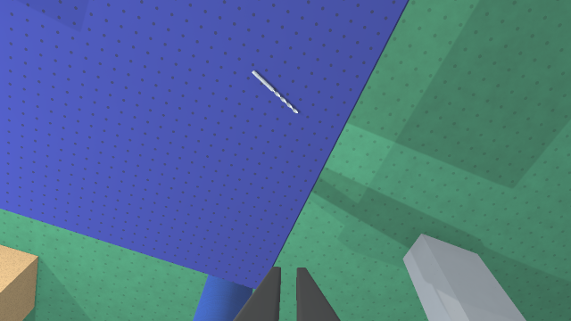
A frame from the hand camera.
**Is the point at (254, 45) nearer than 70 centimeters to the camera or not?**
yes

**From the camera, how far is the point at (499, 175) (cm)? Digits only.**
120.0

**Taking depth into account, what's the distance between the point at (225, 32) and the point at (253, 181) (cm)? Digits only.**
15.4

**Depth of the point at (119, 240) minus depth of the point at (225, 32) (cm)? Digits only.**
10.7

**between the point at (354, 318) and the point at (253, 181) which is further from camera**
point at (354, 318)

**Guess how far the point at (349, 79) is from the lens. In cm, please. Digits only.**
30.3

